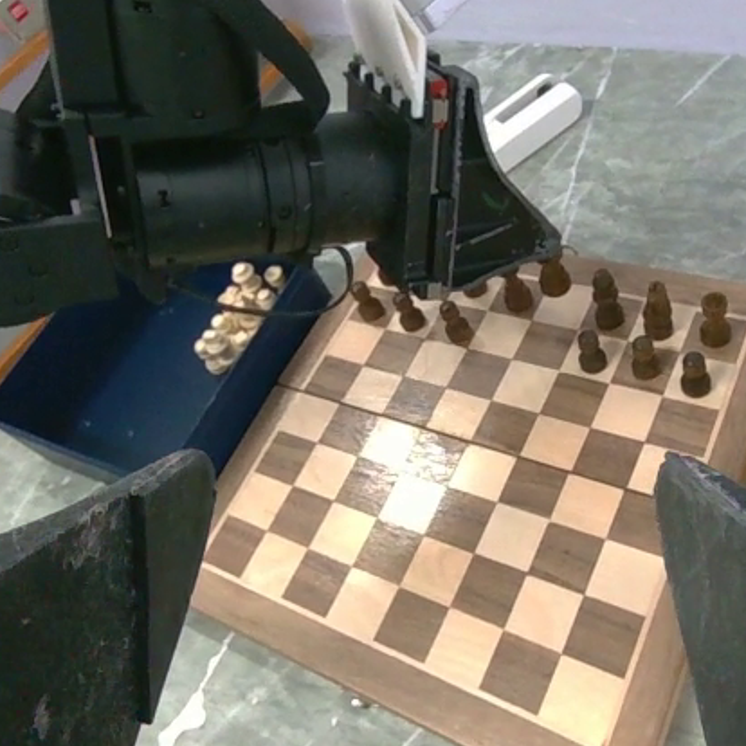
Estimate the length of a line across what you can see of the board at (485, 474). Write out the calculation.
Physical size ≈ 25.1 cm
Edges: (408, 717), (542, 297)
Apparent size = √((542 − 408)² + (717 − 297)²) = 441 px
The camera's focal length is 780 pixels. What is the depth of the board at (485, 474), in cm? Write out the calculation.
Depth = focal length × physical size / apparent size = 780 × 25.1 / 441 = 44.4 cm
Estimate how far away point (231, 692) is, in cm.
42.8
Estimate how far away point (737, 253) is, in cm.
49.3
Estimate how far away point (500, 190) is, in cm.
36.8
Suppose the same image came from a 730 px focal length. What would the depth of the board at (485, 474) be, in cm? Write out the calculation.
Depth = focal length × physical size / apparent size = 730 × 25.1 / 441 = 41.5 cm
